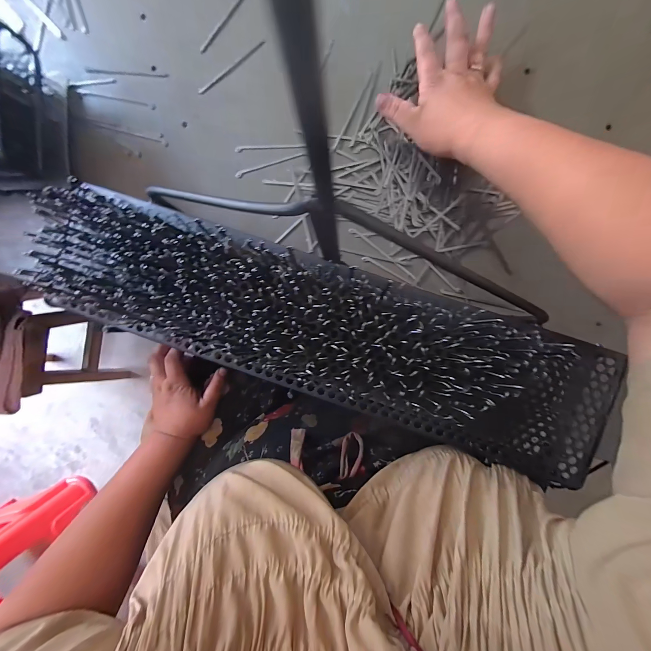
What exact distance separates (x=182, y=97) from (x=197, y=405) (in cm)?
41.6

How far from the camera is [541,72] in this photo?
32.8 centimetres

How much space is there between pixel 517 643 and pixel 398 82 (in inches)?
20.01

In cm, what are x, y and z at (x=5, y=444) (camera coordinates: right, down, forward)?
(-114.7, 42.8, 99.5)

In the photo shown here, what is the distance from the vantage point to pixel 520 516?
0.223 meters

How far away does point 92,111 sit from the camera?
1.213 feet

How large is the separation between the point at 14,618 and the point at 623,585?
0.477 metres

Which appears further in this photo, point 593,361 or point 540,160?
point 593,361

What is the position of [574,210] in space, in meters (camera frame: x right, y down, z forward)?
(0.203, -0.094, 0.226)

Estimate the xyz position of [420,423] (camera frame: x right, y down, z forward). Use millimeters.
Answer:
(101, 103, 294)

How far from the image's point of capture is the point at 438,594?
182 millimetres

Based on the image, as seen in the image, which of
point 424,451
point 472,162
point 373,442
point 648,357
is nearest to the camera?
point 648,357

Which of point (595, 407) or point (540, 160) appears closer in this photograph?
point (540, 160)

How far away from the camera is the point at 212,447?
15.93 inches

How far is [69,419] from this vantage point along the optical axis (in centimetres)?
99.7

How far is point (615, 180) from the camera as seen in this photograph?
203mm

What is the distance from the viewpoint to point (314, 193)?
364 mm

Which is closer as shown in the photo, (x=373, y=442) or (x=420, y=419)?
(x=420, y=419)

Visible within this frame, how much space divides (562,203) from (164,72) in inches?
19.52

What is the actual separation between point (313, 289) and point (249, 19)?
0.396 metres

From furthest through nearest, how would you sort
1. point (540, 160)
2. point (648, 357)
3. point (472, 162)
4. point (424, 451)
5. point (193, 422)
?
1. point (193, 422)
2. point (424, 451)
3. point (472, 162)
4. point (540, 160)
5. point (648, 357)

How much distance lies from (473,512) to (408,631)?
9.8 centimetres

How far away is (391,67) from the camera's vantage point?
0.341 metres
